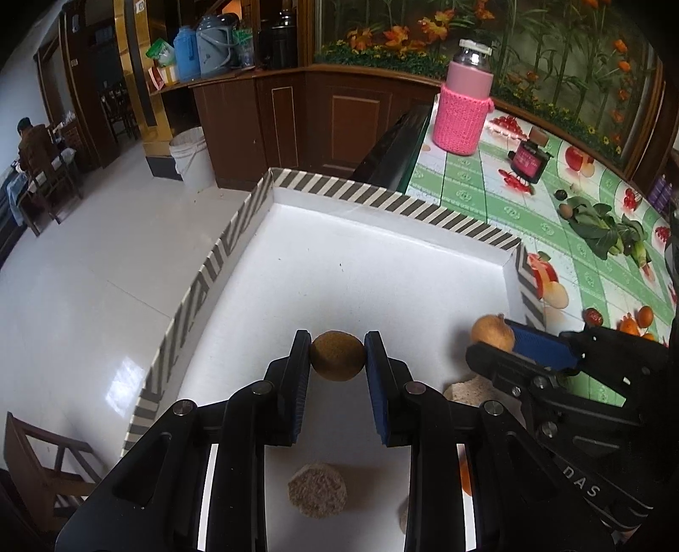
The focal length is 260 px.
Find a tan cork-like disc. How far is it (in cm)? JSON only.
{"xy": [317, 495], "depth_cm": 9.2}
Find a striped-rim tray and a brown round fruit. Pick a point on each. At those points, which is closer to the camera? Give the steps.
Striped-rim tray: pixel (382, 200), depth ≈ 19.6 cm
Brown round fruit: pixel (338, 355), depth ≈ 10.8 cm
Depths: 10.8 < 19.6
Answer: brown round fruit
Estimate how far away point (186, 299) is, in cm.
12.2
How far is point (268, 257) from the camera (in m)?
0.187
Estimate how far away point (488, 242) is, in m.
0.196
